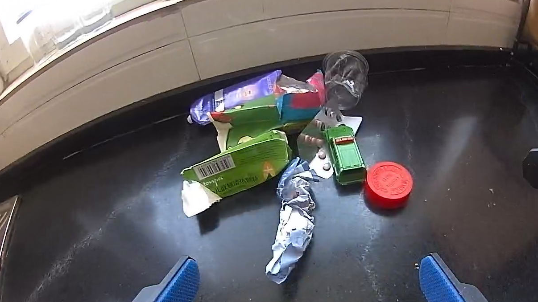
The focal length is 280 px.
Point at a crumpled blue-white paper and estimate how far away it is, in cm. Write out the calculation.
Location: (293, 221)
Endpoints: (278, 219), (314, 224)
Apparent size = √((314 − 278)² + (224 − 219)²) = 36 px
True size ≈ 3.2 cm
Distance = focal length × true size ÷ apparent size = 280 × 3.2 ÷ 36 = 24.9 cm
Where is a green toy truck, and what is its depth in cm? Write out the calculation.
Location: (345, 156)
Endpoints: (329, 159), (360, 151)
Apparent size = √((360 − 329)² + (159 − 151)²) = 32 px
True size ≈ 3.3 cm
Distance = focal length × true size ÷ apparent size = 280 × 3.3 ÷ 32 = 28.9 cm
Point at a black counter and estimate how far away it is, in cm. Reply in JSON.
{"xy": [461, 158], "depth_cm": 30.9}
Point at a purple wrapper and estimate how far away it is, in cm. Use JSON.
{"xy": [239, 96], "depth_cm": 35.3}
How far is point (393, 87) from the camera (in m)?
0.41
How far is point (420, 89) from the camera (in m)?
0.41
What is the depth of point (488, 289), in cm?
20.5
